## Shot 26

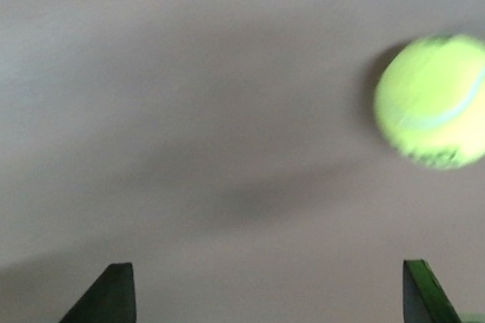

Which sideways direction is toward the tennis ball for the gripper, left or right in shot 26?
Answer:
Right.
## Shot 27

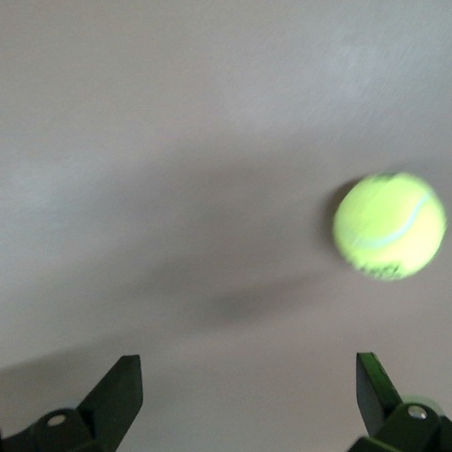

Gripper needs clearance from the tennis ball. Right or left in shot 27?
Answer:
Left.
